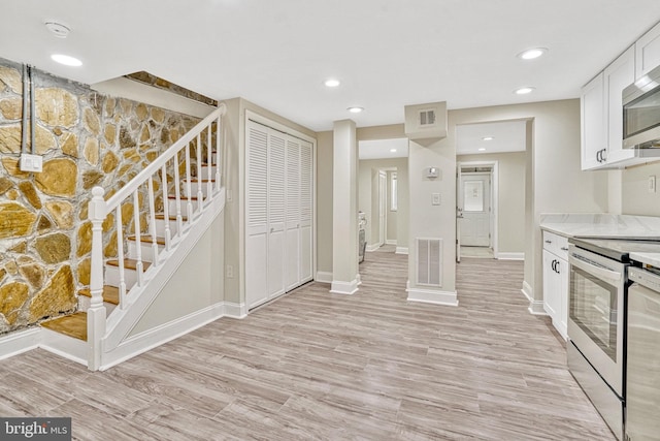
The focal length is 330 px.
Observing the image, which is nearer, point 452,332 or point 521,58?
point 521,58

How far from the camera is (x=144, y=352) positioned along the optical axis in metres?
2.59

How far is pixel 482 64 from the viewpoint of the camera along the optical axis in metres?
2.62

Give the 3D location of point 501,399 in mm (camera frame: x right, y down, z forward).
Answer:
(1030, 1070, 1963)

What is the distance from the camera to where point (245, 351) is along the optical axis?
2617 millimetres

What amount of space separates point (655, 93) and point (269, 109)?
330cm

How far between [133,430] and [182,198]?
248 centimetres

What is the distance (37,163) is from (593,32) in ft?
13.8

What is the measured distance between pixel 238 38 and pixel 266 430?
2.38 m

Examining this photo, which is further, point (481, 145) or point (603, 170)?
point (481, 145)

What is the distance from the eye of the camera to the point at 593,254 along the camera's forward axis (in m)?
1.88

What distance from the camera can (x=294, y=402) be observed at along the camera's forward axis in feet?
6.36

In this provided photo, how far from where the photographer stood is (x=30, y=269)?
268 centimetres

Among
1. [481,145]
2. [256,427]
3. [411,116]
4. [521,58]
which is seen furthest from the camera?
[481,145]

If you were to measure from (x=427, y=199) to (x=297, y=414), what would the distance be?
288cm

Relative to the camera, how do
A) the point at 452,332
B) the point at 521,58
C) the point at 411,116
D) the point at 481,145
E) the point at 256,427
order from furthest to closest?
1. the point at 481,145
2. the point at 411,116
3. the point at 452,332
4. the point at 521,58
5. the point at 256,427

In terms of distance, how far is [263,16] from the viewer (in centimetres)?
194

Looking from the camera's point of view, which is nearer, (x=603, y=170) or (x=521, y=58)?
(x=521, y=58)

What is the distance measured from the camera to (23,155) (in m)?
2.59

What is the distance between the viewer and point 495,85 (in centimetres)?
306

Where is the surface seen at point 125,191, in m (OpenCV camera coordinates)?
(-1.56, -0.22, 2.50)

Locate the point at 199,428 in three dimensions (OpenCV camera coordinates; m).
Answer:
(-0.68, 1.08, 1.71)

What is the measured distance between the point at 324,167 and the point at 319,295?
1.91 metres
